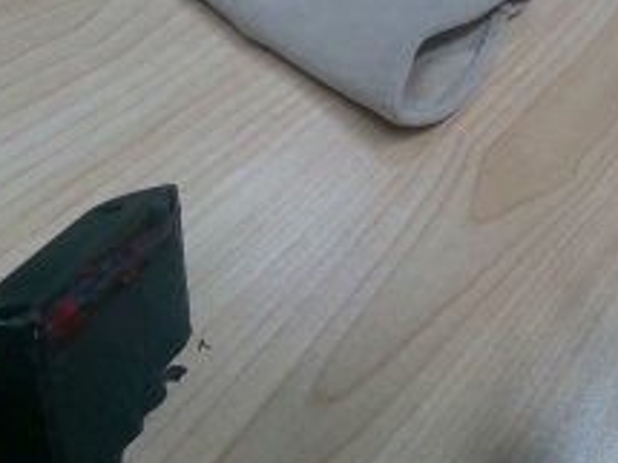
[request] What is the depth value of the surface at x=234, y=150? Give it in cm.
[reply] about 16.2 centimetres
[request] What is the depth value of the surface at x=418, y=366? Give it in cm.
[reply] about 12.8 centimetres
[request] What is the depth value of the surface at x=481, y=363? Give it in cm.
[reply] about 12.8 centimetres
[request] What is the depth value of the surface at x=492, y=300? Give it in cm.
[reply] about 13.7 centimetres
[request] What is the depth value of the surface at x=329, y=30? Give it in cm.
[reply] about 18.8 centimetres
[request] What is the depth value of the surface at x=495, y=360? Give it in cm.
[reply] about 12.8 centimetres
